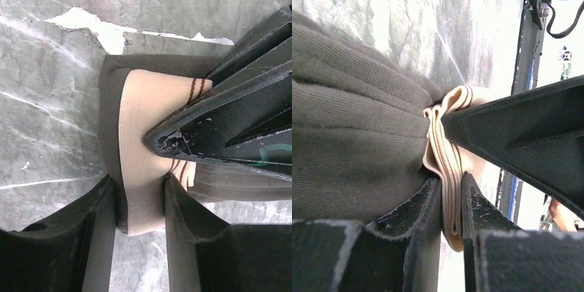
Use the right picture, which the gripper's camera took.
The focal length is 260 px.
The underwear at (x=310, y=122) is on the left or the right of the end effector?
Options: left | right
left
